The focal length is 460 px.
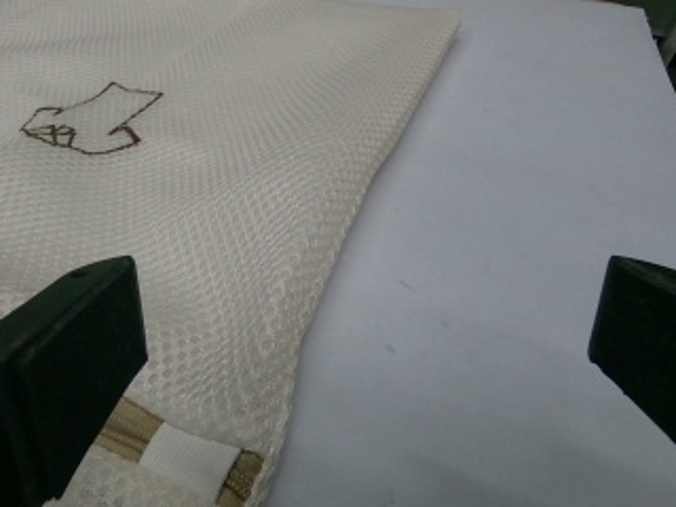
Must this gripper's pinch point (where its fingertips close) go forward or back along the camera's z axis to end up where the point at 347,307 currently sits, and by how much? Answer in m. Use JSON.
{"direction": "forward", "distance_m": 0.040}

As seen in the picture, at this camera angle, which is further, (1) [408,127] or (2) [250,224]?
(1) [408,127]

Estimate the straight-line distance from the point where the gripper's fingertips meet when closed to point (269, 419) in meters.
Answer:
0.042

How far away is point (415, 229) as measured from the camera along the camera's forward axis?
0.584 ft

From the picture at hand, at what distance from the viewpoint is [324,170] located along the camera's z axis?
176 mm

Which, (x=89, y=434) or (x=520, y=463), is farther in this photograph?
(x=520, y=463)

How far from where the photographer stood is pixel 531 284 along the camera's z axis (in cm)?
16.2

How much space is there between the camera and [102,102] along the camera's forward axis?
225 millimetres

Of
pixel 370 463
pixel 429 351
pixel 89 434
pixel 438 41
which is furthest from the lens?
pixel 438 41

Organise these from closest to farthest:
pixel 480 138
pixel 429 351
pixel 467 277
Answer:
pixel 429 351, pixel 467 277, pixel 480 138

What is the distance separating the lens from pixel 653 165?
0.210 meters

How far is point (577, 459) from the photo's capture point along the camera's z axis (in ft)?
0.403

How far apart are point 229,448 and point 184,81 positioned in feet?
0.655

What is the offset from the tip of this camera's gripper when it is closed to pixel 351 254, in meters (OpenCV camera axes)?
(-0.001, -0.006, 0.056)

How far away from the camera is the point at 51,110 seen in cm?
21.9

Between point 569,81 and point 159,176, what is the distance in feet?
0.742

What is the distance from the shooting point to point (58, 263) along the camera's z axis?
0.151 metres

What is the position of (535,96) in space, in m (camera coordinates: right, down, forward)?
(0.106, -0.085, 0.249)

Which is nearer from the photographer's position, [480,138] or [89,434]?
[89,434]

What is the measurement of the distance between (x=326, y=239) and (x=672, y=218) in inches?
5.64

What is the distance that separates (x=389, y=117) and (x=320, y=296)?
3.72 inches

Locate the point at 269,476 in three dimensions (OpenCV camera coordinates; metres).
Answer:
(-0.017, 0.054, 0.111)

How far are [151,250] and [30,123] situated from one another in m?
0.112

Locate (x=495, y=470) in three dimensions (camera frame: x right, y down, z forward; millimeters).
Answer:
(41, 56, 120)

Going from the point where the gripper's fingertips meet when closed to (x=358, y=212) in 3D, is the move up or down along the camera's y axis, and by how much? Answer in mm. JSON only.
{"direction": "up", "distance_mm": 23}

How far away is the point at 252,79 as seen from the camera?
24.2 centimetres

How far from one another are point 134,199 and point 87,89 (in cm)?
9.8
